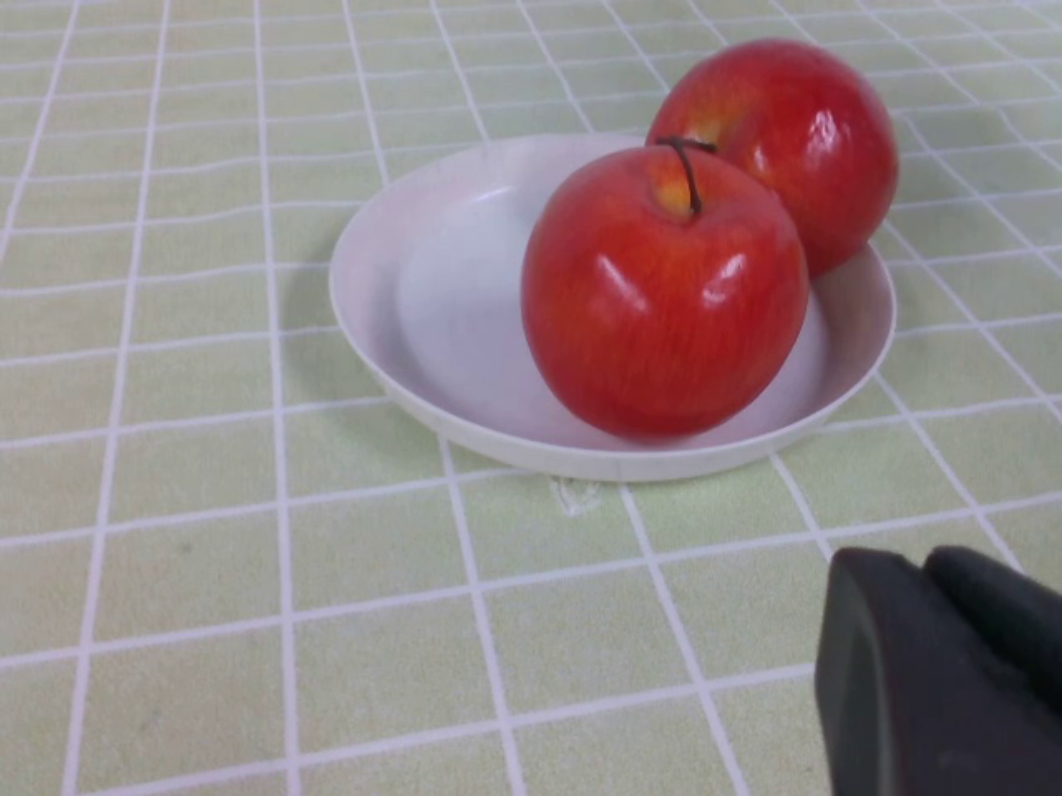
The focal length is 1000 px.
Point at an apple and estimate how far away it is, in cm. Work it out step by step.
Position in the image: (784, 108)
Edges: (699, 63), (883, 214)
Span in the image = sqrt((883 - 699)**2 + (214 - 63)**2) = 238 px
Physical span ~ 7.8 cm
Depth = focal length * physical span / span in the image = 1000 * 7.8 / 238 = 32.8 cm
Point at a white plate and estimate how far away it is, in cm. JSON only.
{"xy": [428, 257], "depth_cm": 36.9}
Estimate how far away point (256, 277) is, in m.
0.37
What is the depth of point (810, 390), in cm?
31.6
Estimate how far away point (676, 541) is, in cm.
27.5
